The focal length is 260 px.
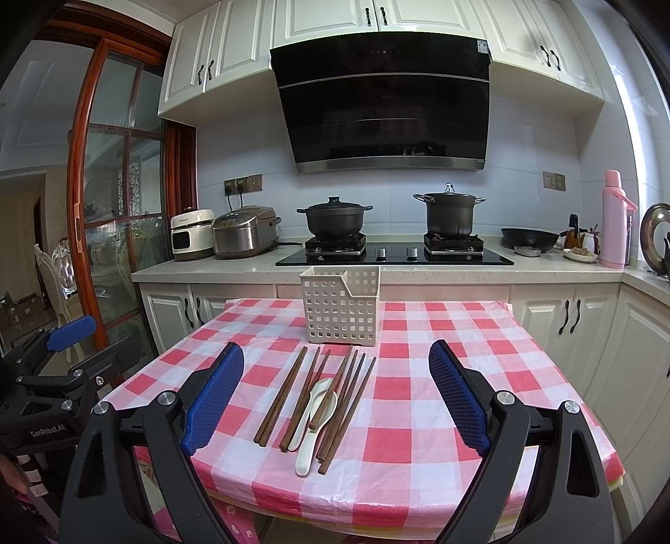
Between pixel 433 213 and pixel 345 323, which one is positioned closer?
pixel 345 323

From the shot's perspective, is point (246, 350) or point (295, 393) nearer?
point (295, 393)

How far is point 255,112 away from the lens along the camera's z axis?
121.0 cm

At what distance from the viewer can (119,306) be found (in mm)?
1023

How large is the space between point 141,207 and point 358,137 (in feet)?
4.100

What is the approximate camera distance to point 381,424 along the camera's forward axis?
29.6 centimetres

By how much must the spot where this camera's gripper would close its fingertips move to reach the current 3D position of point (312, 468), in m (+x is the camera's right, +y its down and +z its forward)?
(-0.028, 0.178, 0.101)

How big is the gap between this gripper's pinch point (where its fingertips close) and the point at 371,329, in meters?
0.368

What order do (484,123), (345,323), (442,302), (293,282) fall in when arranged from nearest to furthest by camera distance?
1. (345,323)
2. (442,302)
3. (293,282)
4. (484,123)

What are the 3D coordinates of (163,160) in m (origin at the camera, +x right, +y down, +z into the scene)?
(-1.069, -0.721, 1.216)

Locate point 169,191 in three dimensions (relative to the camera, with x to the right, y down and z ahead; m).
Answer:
(-1.021, -0.523, 1.279)

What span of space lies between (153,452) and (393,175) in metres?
1.304

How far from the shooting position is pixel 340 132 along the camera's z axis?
1.008 meters

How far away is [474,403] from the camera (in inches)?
2.83

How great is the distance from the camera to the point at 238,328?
609 mm

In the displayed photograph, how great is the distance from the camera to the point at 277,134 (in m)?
1.228

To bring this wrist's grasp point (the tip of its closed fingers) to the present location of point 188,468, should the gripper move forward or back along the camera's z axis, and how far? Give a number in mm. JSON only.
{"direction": "back", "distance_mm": 83}

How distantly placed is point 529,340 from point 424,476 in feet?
1.298

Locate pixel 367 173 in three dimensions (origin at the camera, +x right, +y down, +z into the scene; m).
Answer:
(0.153, -0.514, 1.203)

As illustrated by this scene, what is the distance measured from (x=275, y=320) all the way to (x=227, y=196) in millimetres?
1054

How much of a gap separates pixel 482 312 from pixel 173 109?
1.622 metres

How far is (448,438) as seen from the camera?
9.88 inches

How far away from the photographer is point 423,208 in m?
1.196

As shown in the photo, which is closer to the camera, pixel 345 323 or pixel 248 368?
pixel 248 368

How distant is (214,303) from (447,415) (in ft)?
2.796

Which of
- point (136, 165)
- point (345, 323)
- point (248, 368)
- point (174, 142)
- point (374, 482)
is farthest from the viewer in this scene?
point (174, 142)

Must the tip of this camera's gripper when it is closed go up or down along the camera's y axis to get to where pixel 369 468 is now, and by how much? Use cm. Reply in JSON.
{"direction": "down", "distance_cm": 17.6}
